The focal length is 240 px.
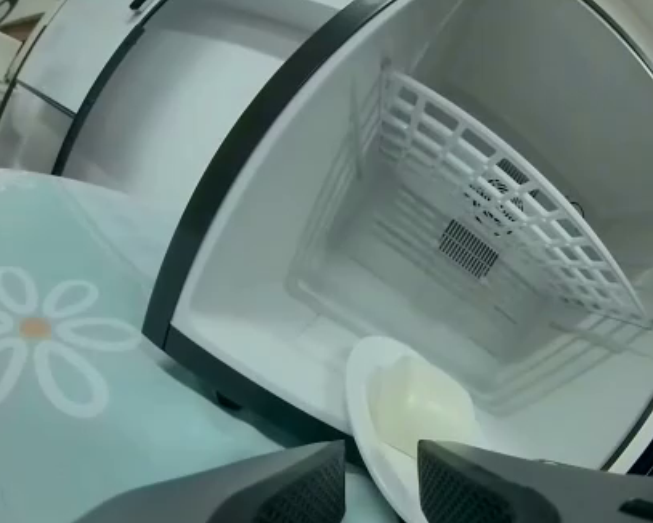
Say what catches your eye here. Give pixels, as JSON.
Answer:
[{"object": "open white fridge", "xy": [514, 101]}, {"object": "plate", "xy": [361, 385]}, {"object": "white wire shelf", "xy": [514, 204]}]

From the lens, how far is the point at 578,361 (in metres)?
0.18

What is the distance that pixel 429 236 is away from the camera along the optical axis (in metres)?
0.32

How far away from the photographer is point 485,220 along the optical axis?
0.29m

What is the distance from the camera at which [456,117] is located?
0.493 ft

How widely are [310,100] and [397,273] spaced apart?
0.797ft

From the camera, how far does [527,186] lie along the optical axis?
15.0cm

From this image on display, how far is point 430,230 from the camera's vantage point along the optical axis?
1.033 feet

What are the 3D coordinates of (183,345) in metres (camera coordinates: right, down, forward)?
(-0.089, 0.047, 0.139)

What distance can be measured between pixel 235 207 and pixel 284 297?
141mm

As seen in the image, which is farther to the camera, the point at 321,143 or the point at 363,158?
the point at 363,158

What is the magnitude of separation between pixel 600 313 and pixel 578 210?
19.0 cm

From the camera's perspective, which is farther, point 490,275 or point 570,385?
point 490,275

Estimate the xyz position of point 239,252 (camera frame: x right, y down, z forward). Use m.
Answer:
(-0.056, -0.007, 0.160)

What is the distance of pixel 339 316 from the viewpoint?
311 mm

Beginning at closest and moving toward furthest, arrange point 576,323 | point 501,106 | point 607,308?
point 607,308 → point 576,323 → point 501,106

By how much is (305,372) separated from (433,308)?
0.761 ft

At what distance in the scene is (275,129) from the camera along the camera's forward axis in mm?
131
